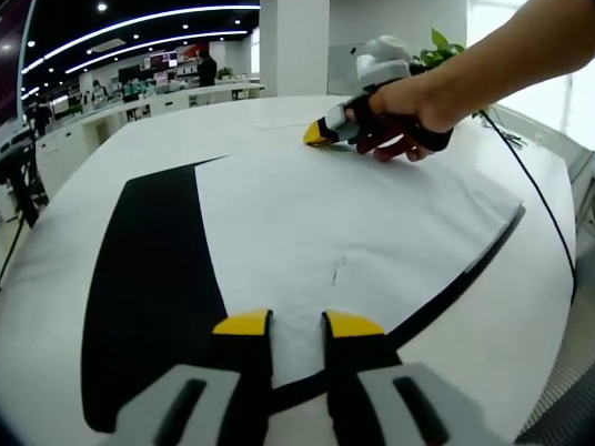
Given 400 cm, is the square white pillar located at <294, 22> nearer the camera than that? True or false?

true

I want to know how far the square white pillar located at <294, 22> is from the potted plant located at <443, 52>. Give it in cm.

I get 234.7 cm.

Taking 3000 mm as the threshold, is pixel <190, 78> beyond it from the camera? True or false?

true

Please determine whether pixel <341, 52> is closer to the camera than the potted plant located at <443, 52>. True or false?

false

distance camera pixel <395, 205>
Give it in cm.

It's roughly 20.5 cm from the lens.

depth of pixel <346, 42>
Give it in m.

I'd say 2.859 m.

